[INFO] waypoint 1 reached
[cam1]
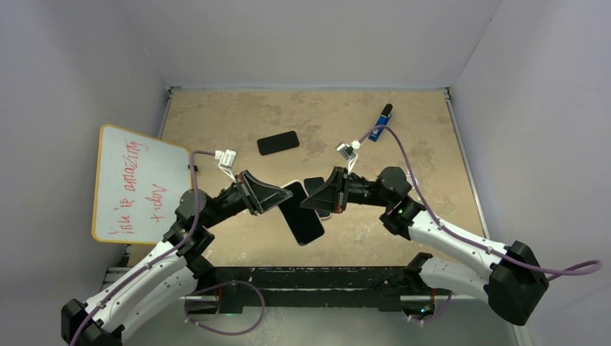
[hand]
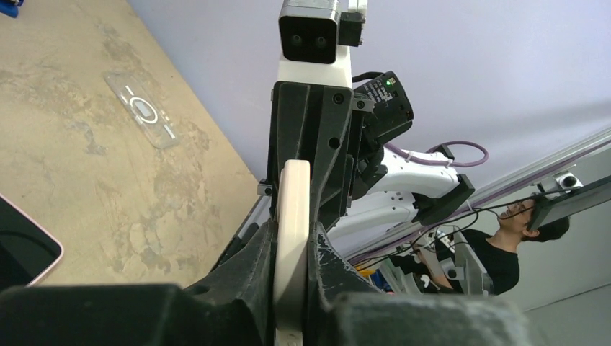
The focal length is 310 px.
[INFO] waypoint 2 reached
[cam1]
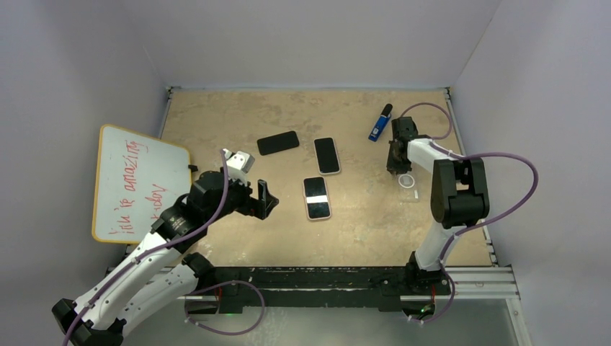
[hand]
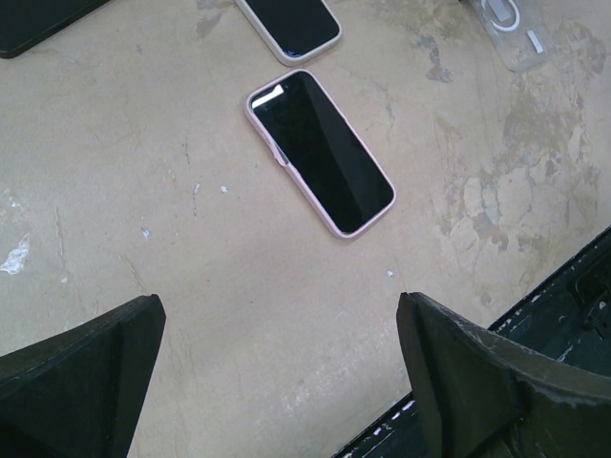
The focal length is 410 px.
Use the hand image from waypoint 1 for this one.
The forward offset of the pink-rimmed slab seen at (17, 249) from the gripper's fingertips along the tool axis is 62 millimetres.
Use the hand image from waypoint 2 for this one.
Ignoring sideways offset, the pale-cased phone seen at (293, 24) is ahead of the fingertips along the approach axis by 319 millimetres.
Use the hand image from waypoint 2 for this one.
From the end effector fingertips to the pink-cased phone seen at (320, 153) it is 234 millimetres.
